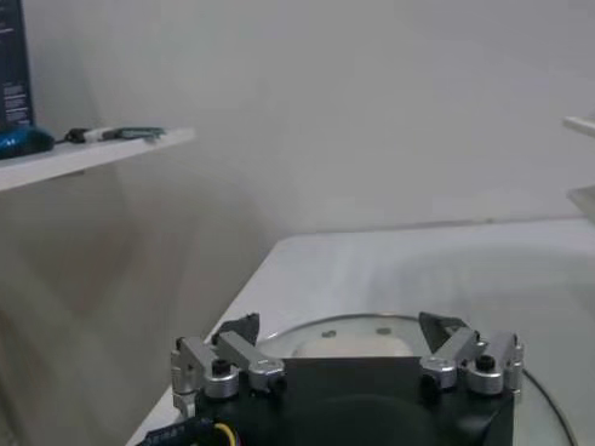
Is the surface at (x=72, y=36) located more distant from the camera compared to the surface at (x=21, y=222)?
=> Nope
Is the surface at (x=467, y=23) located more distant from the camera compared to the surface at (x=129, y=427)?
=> Nope
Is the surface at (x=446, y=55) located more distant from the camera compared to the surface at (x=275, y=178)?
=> Nope
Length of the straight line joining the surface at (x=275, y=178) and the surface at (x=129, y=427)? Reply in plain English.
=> The segment joining the surface at (x=275, y=178) and the surface at (x=129, y=427) has a length of 30.0 inches.
